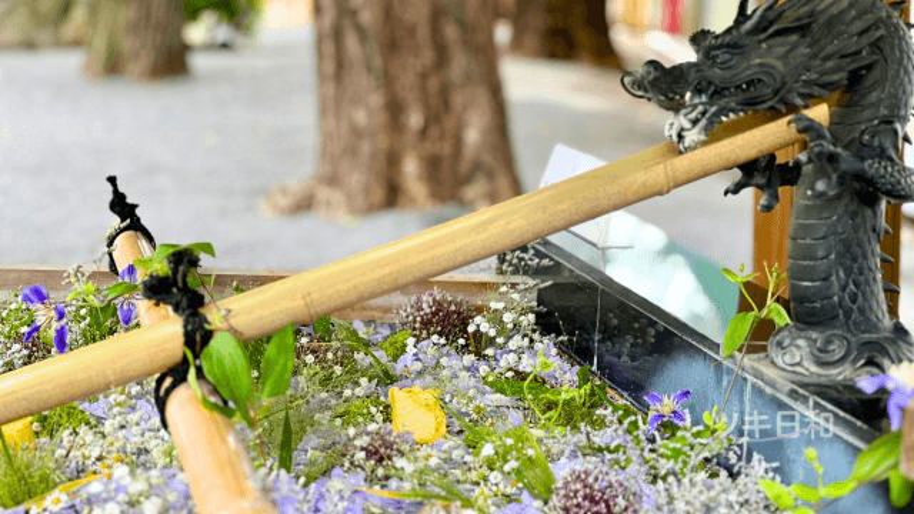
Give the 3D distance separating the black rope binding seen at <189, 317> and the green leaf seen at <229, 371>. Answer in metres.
0.07

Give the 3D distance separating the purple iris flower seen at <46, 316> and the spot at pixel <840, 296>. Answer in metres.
0.91

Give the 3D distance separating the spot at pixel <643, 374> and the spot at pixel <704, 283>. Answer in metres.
0.16

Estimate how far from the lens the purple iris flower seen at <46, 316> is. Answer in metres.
1.44

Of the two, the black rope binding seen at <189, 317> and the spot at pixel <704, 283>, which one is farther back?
spot at pixel <704, 283>

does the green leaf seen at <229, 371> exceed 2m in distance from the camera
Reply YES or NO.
NO.

